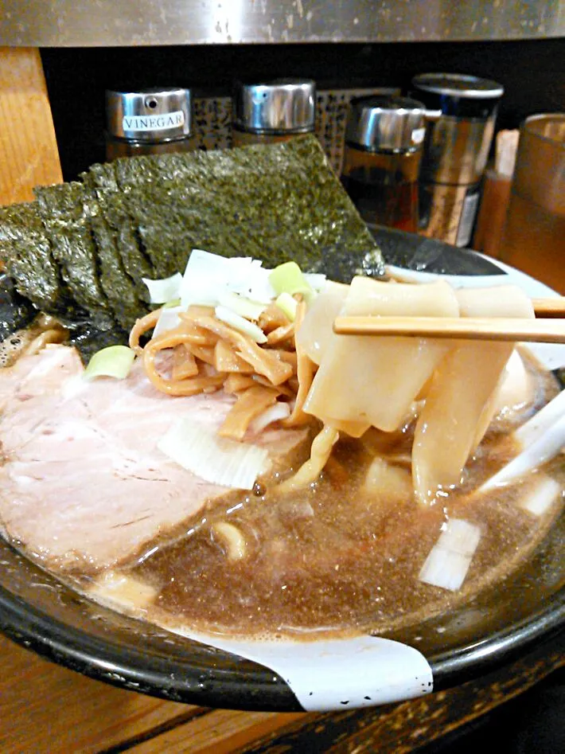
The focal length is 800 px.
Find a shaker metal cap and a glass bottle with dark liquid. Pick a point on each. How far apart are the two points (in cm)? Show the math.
Shaker metal cap: at (458, 85), depth ~ 65.4 cm
Glass bottle with dark liquid: at (384, 160), depth ~ 61.2 cm
Offset in the image plane ~ 9.7 cm
Depth offset = 65.4 - 61.2 = 4.2 cm
Distance = sqrt(offset in the image plane**2 + depth offset**2) = sqrt(9.7**2 + 4.2**2) = 10.6 cm
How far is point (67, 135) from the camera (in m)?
0.597
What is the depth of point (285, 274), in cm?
48.4
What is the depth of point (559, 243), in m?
0.610
